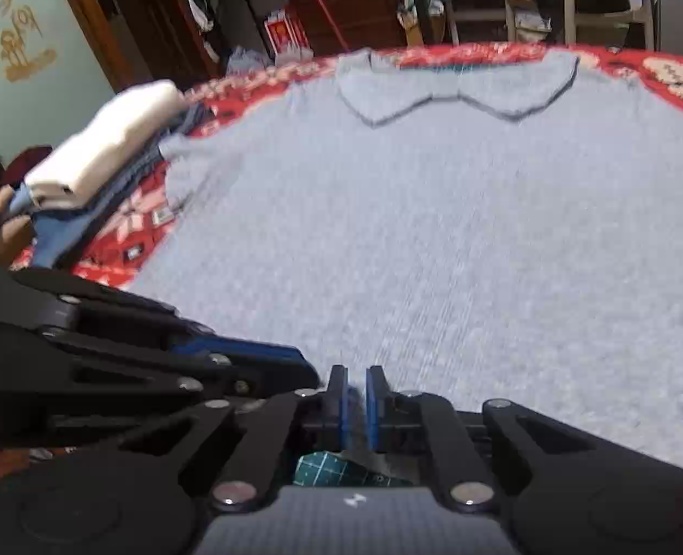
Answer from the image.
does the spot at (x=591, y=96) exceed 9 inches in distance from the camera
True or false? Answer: True.
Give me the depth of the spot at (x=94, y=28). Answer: 50.4 inches.
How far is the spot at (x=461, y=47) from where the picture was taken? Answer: 18.1 inches.
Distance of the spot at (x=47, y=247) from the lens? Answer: 13.3 inches.
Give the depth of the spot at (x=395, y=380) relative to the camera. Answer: 6.8 inches.
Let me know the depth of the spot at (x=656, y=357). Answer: 5.3 inches.
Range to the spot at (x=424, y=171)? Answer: 10.6 inches.
